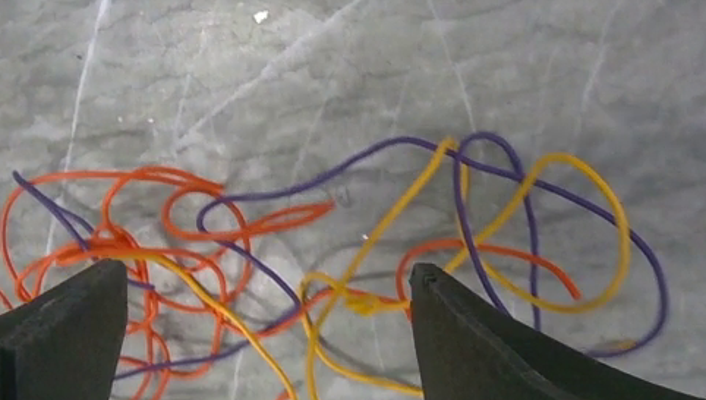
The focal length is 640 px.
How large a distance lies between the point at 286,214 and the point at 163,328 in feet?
0.20

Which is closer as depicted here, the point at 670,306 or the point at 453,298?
the point at 453,298

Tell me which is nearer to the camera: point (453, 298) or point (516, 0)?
point (453, 298)

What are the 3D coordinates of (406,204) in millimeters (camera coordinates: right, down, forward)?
(15, 1, 194)

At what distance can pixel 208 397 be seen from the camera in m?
0.22

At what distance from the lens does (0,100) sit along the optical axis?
202 mm

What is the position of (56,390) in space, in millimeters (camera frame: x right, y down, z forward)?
(-48, 31, 98)

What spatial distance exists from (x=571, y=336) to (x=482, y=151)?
0.06 metres

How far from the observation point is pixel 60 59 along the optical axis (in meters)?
0.20

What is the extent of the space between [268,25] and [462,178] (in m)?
0.07

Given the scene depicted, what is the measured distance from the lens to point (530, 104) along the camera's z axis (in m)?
0.18

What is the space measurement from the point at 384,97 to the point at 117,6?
87mm

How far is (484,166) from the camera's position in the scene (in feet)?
0.62

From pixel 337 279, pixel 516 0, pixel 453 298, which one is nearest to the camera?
pixel 453 298

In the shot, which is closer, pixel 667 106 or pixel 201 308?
pixel 667 106

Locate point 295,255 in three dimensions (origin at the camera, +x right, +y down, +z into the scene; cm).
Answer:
(-1.9, 1.8, 20.2)

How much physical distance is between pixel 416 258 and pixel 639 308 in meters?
0.07

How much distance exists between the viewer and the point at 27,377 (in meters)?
0.09

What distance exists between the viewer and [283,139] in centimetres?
19.3

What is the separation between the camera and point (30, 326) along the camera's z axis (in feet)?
0.31

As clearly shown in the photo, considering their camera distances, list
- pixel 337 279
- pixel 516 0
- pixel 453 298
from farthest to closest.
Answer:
pixel 337 279 > pixel 516 0 > pixel 453 298

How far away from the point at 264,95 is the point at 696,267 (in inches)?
5.25

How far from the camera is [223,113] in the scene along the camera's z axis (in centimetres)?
19.4
